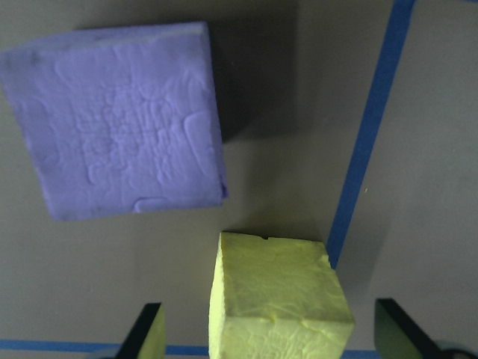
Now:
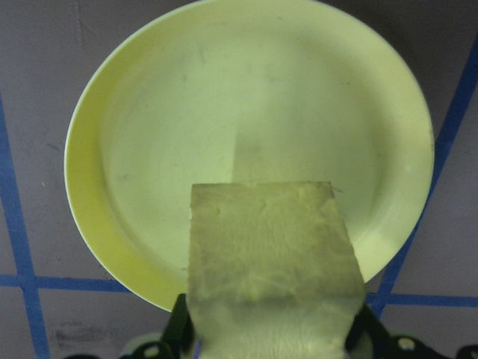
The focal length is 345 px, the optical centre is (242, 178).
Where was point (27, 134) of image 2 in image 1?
out of view
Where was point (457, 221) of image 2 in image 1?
out of view
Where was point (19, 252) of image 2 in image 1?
out of view
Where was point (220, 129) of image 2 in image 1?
out of view
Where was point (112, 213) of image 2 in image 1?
out of view
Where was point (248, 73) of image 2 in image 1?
out of view
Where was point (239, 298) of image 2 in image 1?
moved
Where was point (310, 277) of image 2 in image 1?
moved
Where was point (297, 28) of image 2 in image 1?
out of view
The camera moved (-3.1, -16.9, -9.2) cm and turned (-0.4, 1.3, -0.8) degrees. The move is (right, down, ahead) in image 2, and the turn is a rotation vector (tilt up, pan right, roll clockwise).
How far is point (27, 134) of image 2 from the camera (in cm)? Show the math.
In image 1: out of view, so can't triangulate
Depth by eye ≈ 17.7 cm
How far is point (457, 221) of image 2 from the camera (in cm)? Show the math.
In image 1: out of view, so can't triangulate
Depth by eye ≈ 21.8 cm
